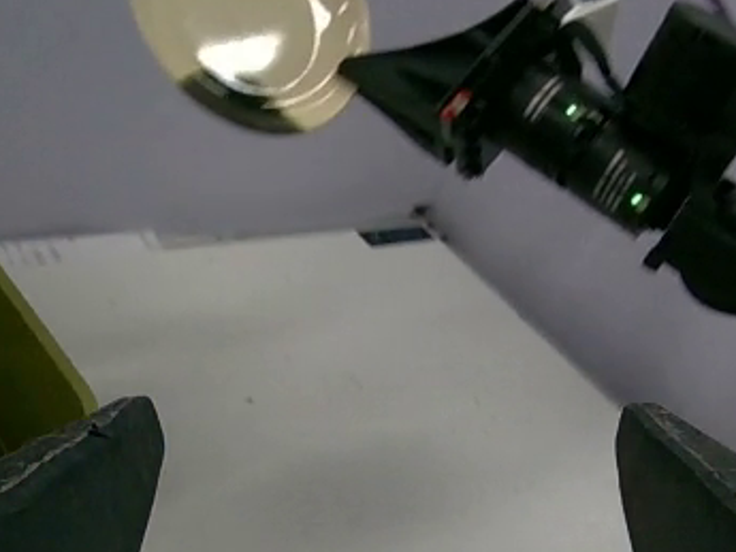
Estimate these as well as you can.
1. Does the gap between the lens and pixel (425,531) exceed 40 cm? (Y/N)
Y
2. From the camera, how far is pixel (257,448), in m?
About 0.687 m from the camera.
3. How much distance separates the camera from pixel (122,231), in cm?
88.9 cm from the camera.
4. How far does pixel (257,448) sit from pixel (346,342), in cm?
About 18.5 cm.
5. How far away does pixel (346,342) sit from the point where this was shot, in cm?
About 84.1 cm from the camera.
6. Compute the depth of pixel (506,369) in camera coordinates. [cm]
Close to 88.9 cm.
